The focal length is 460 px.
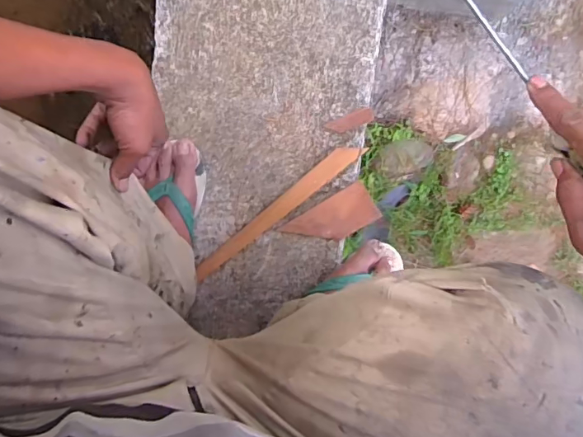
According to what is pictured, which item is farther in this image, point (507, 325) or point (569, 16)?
point (569, 16)

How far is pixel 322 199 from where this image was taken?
64.7 cm

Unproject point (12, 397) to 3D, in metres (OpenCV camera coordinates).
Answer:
(-0.183, 0.115, 0.323)

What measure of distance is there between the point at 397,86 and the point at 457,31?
20.6cm

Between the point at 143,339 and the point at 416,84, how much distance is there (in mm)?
1018

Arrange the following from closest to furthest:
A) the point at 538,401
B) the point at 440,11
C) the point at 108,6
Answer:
1. the point at 538,401
2. the point at 440,11
3. the point at 108,6

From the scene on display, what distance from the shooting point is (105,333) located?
352 millimetres

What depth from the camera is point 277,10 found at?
0.583m

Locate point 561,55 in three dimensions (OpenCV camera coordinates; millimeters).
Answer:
(720, -436, 1167)

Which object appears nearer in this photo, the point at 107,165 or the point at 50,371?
the point at 50,371

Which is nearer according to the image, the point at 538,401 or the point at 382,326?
the point at 538,401

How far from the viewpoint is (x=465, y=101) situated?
1.186 metres

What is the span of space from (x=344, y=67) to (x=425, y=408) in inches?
17.24

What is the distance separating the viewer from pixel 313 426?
37.0cm

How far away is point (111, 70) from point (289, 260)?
14.64 inches

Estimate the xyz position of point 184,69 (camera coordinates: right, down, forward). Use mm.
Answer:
(-143, -201, 606)

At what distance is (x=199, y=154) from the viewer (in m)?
0.625

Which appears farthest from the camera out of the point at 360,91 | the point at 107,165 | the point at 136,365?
the point at 360,91

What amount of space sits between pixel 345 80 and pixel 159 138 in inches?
10.37

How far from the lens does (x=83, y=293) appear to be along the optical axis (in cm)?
32.6

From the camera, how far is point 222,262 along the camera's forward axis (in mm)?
676

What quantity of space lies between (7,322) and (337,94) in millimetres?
457

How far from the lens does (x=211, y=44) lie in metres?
0.597
